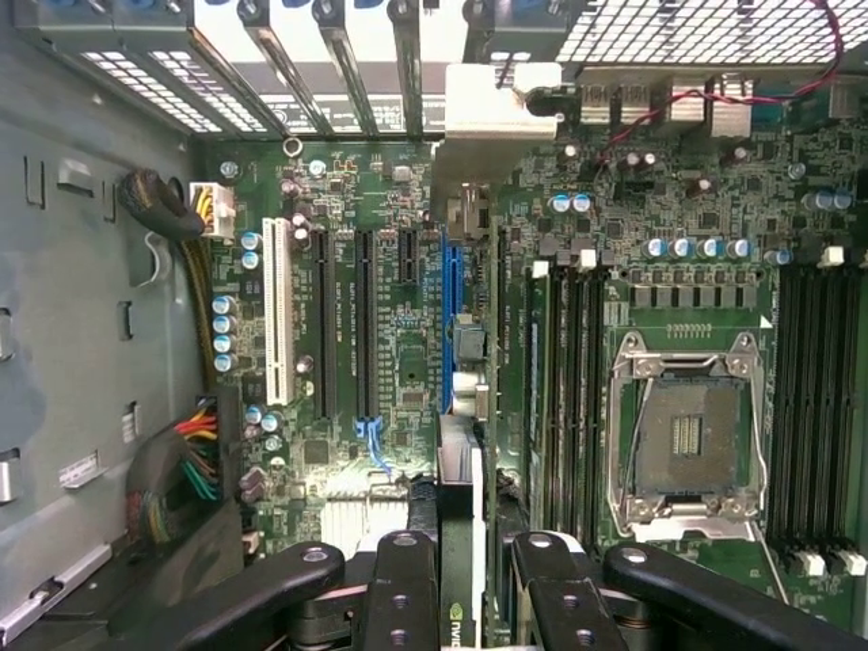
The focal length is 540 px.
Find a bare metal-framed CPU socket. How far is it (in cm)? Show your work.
Pixel: (685, 434)
Edge pixels: (685, 352), (688, 531)
Size in pixels = √((688 − 685)² + (531 − 352)²) = 179 px
True size ≈ 8.7 cm
Depth = focal length × true size ÷ size in pixels = 540 × 8.7 ÷ 179 = 26.2 cm
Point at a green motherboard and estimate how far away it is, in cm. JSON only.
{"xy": [381, 204], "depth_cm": 25.3}
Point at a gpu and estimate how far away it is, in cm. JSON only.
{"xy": [460, 468], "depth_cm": 13.6}
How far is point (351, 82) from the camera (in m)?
0.185
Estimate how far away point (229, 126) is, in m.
0.230
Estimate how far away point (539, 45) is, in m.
0.152
